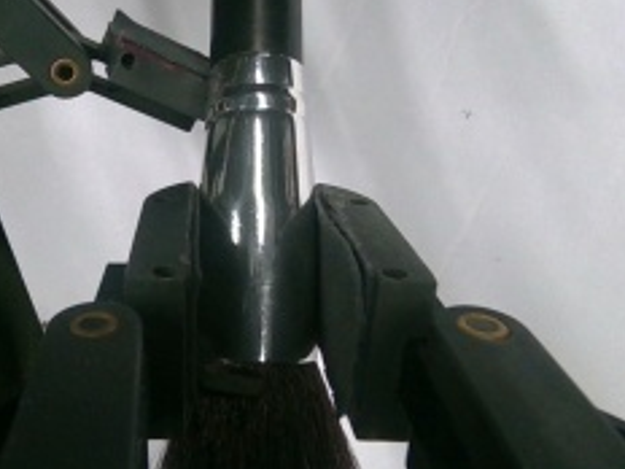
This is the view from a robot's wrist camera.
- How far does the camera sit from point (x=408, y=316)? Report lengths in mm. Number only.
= 74
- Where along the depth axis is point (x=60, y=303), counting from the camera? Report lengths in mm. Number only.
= 194
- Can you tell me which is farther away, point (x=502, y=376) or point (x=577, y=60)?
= point (x=577, y=60)
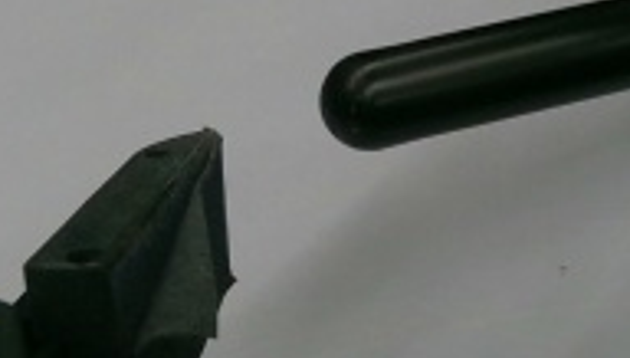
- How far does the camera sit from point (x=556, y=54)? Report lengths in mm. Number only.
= 111
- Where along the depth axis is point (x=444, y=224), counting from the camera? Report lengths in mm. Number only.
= 201
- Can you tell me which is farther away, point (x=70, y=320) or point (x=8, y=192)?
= point (x=8, y=192)
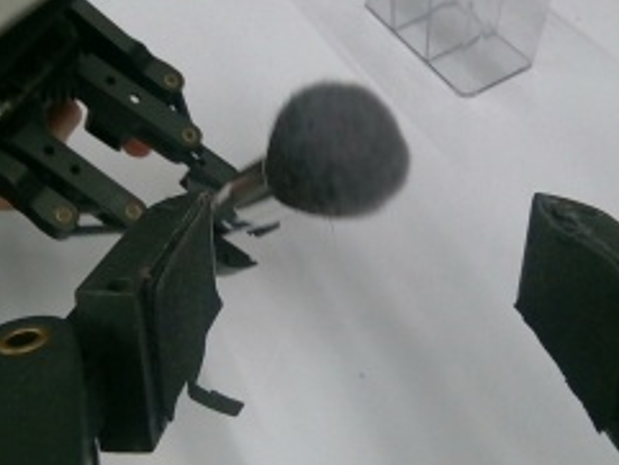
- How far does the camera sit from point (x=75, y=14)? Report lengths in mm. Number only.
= 195
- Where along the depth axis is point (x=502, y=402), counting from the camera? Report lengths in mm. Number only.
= 252
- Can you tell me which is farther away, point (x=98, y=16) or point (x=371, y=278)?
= point (x=371, y=278)
